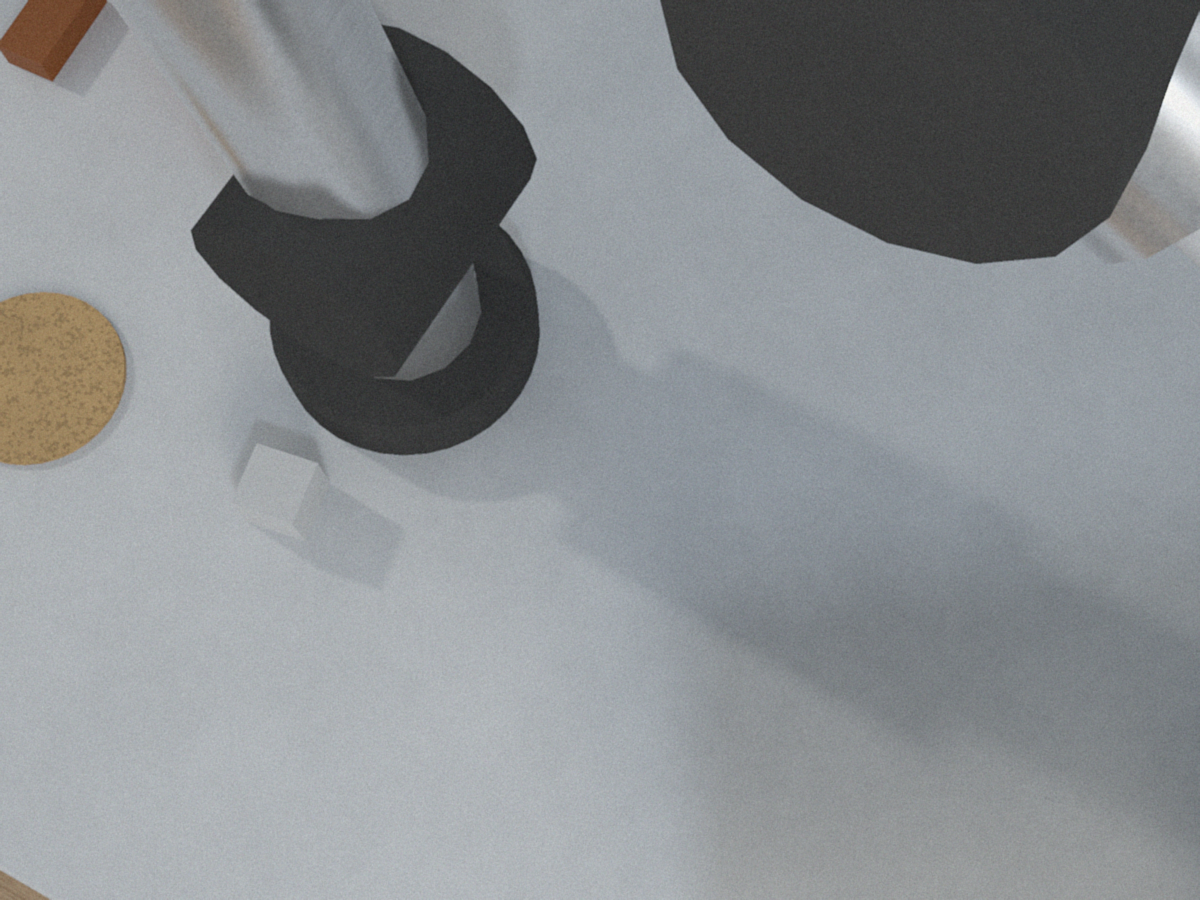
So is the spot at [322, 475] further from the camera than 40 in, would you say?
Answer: no
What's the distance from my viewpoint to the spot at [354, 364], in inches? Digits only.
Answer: 25.2
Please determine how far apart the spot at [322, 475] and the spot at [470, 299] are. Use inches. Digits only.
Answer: 4.5
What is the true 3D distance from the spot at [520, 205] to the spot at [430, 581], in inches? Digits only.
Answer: 8.2
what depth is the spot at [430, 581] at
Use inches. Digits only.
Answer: 28.1
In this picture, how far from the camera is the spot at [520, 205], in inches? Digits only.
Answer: 30.7
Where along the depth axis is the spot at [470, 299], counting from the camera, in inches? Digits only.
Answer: 27.2
